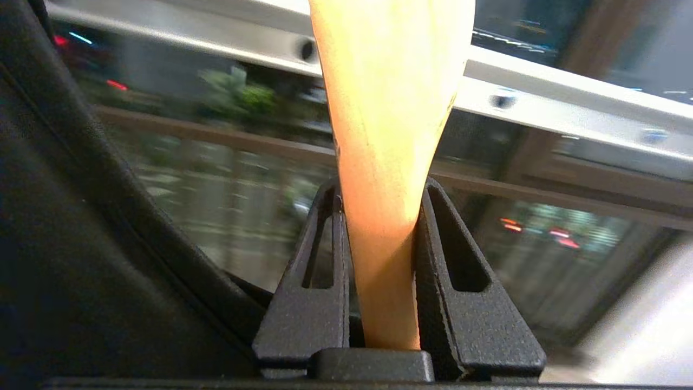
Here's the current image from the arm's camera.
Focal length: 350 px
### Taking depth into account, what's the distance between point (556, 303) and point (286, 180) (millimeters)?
roughly 1199mm

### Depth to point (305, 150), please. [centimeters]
roughly 90.0cm

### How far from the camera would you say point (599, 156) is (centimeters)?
roughly 106.9cm

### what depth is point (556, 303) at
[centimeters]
roughly 140.7cm

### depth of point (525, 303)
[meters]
roughly 1.381m

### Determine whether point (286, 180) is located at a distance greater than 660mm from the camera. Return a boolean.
true

